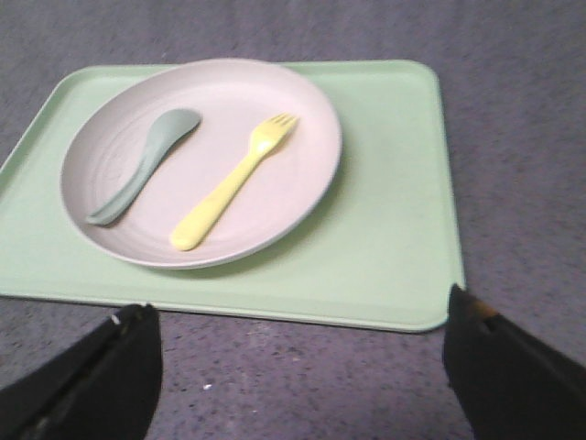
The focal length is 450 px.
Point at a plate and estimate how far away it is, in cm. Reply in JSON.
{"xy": [234, 92], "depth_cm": 42.4}
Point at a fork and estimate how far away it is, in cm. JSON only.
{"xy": [271, 132], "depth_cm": 38.0}
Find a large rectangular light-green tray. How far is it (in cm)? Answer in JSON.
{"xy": [373, 260], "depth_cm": 31.1}
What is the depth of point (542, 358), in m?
0.08
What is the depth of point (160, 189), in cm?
37.1
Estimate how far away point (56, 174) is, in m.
0.40
